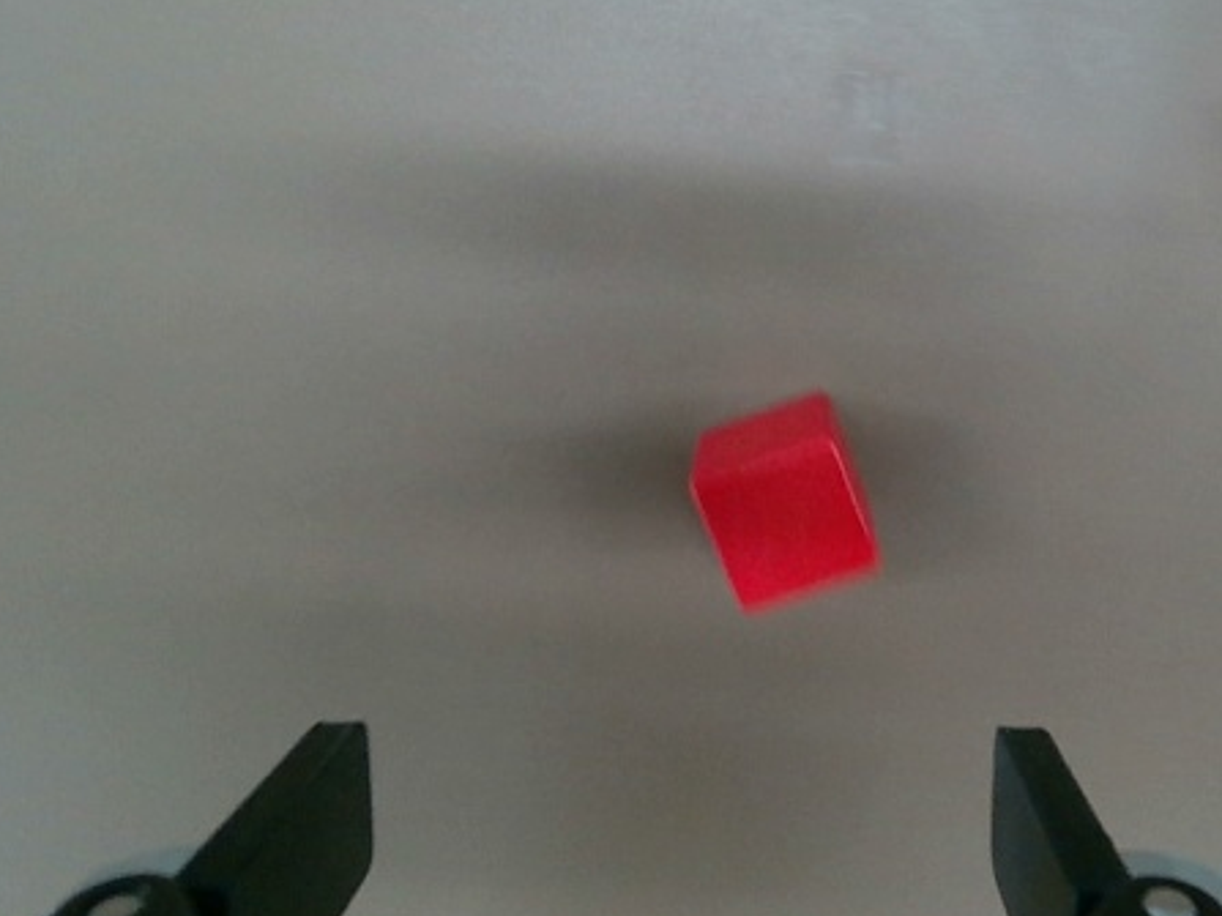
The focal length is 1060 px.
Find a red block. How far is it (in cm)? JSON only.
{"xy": [777, 490], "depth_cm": 33.0}
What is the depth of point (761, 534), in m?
0.335
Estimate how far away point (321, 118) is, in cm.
34.6
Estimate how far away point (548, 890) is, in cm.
43.0
